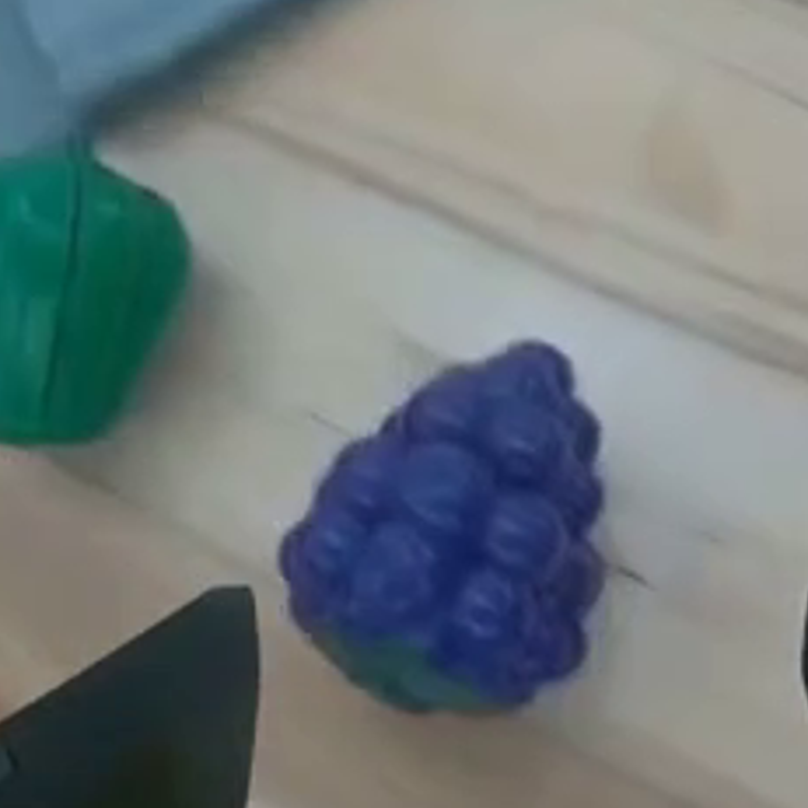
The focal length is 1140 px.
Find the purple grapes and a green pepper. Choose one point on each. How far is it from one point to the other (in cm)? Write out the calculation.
Purple grapes: at (452, 536), depth: about 16.4 cm
Green pepper: at (50, 302), depth: about 19.4 cm
Offset in the image plane: about 7.7 cm
Depth offset = 19.4 - 16.4 = 3.0 cm
Total distance = sqrt(offset in the image plane^2 + depth offset^2) = sqrt(7.7^2 + 3.0^2) = 8.3 cm
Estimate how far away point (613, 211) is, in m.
0.219
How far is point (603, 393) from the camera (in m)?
0.211
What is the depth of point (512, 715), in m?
0.200
